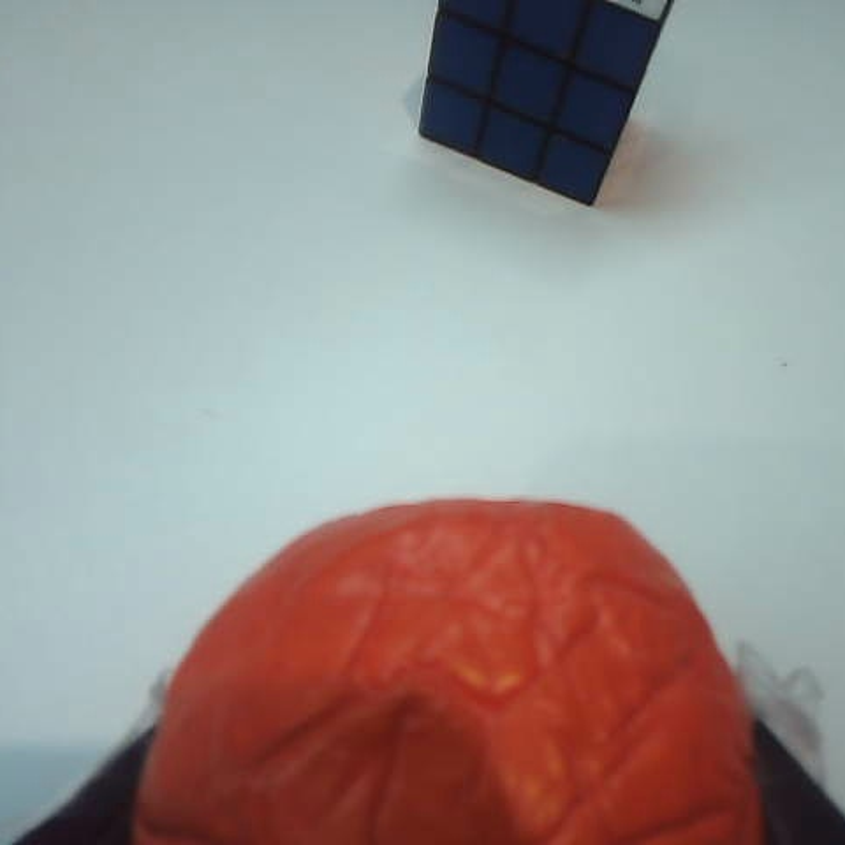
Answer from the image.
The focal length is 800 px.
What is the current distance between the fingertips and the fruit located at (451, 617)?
~2.3 cm
